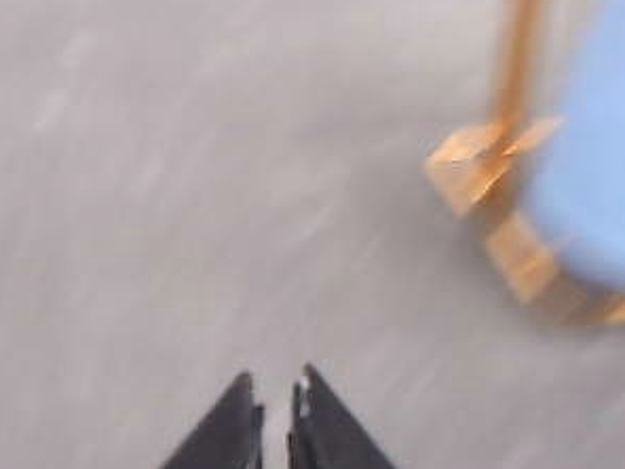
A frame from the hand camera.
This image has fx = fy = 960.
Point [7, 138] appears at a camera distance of 46.3 centimeters.
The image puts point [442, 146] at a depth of 47.4 centimeters.
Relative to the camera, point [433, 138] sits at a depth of 47.9 centimeters.
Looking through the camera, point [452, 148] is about 47.2 centimeters away.
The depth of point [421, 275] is 39.2 centimeters.
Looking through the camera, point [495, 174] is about 41.0 centimeters away.
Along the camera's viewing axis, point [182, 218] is 41.6 centimeters out.
